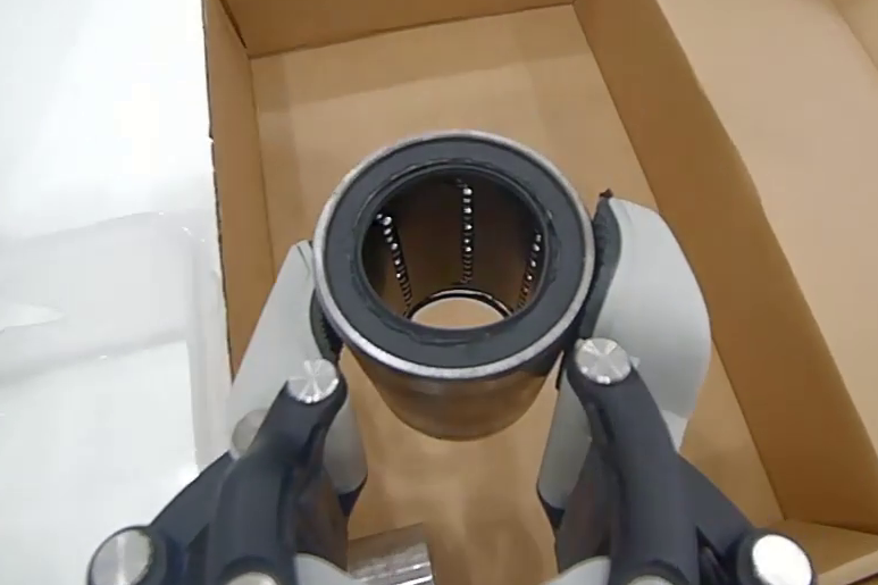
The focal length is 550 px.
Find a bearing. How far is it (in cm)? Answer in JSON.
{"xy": [452, 343], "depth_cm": 9.8}
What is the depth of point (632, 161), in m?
0.292
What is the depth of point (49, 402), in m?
0.238
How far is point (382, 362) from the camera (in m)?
0.096
